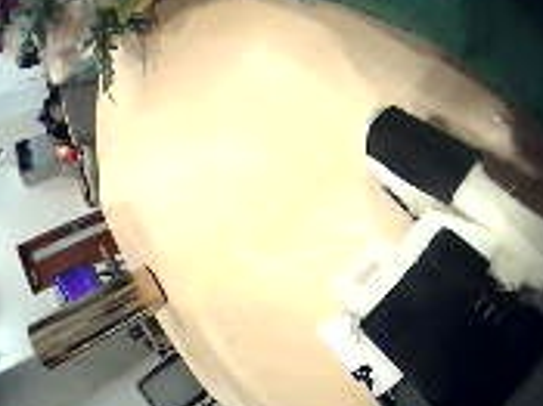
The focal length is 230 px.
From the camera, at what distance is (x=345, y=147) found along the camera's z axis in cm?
9.9

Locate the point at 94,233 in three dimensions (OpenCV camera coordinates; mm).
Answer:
(-3174, 512, 3518)

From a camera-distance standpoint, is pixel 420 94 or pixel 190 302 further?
pixel 190 302

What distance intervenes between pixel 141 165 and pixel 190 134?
0.469ft

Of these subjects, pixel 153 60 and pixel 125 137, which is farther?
pixel 125 137

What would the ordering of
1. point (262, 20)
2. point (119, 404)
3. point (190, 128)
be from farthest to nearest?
point (119, 404)
point (190, 128)
point (262, 20)

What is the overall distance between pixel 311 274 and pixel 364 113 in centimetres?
9.4

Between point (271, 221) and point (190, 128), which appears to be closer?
point (271, 221)

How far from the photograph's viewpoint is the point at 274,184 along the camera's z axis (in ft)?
0.44

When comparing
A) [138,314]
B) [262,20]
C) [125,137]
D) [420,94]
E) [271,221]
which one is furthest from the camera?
[138,314]

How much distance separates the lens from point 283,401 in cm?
23.3

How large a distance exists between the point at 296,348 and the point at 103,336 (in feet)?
1.27

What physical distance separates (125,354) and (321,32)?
2.84 metres

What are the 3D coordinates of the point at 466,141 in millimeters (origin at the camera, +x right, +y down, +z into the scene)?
(68, -23, 66)

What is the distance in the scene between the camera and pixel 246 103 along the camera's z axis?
12.8 centimetres

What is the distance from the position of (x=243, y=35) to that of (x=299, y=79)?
0.04 metres

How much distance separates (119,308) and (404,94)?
1.617 ft

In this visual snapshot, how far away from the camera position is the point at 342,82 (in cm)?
9.0

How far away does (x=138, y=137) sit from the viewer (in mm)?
253

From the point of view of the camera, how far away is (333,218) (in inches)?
4.52

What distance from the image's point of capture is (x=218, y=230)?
192 mm

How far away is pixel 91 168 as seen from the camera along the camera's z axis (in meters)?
2.58

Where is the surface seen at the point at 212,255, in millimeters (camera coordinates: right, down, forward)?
(-56, 50, 216)
